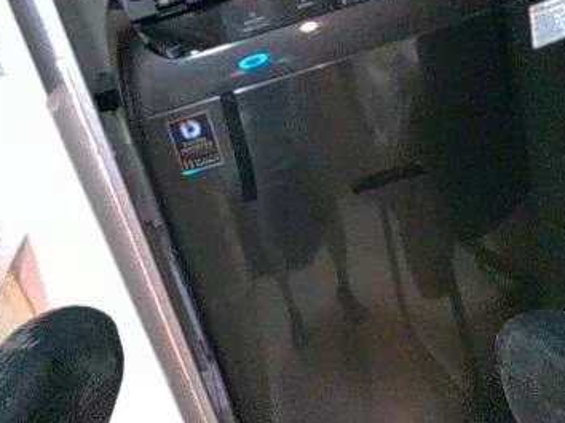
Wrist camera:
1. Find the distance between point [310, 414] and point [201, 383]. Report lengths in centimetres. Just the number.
20.6
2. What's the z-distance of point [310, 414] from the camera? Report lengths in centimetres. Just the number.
85.5
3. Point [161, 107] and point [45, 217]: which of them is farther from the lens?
point [161, 107]
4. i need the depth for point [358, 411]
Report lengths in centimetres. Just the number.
87.1
